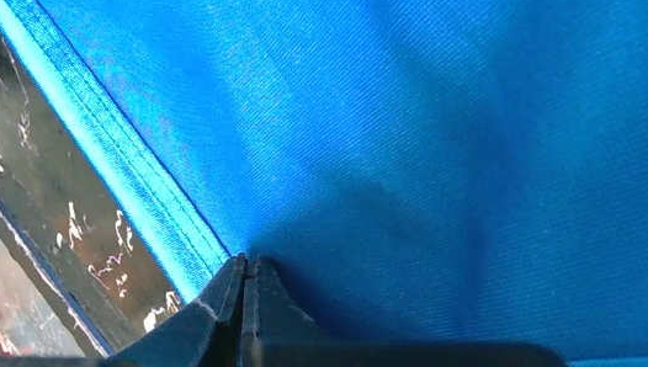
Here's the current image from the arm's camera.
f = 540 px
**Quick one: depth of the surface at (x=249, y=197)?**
0.134 metres, roughly.

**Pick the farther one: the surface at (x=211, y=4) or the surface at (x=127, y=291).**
It would be the surface at (x=127, y=291).

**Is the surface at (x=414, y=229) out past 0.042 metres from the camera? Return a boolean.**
True

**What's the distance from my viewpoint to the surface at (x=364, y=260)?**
0.117 metres or so.

